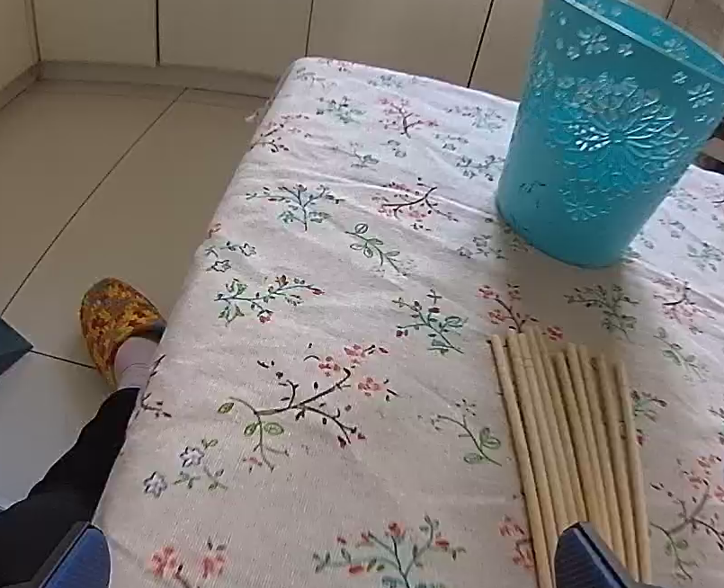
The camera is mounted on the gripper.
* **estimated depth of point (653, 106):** 25.4 cm
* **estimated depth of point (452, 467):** 22.8 cm
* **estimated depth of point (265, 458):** 21.4 cm
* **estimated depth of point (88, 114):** 117.4 cm
